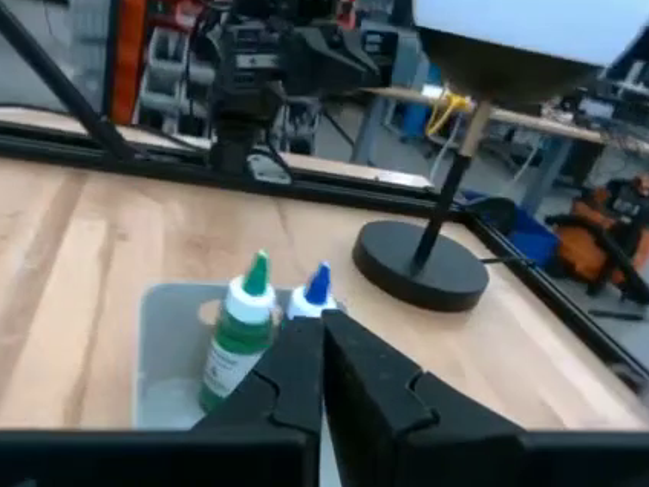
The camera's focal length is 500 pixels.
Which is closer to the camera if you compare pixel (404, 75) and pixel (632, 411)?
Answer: The closer one is pixel (632, 411).
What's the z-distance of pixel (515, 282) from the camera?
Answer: Somewhere near 25.4 in.
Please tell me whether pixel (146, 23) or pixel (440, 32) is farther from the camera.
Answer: Pixel (146, 23) is further away.
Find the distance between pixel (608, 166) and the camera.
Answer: I'd say 181.7 in.
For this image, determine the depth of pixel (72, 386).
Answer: Pixel (72, 386) sits about 12.3 in away.
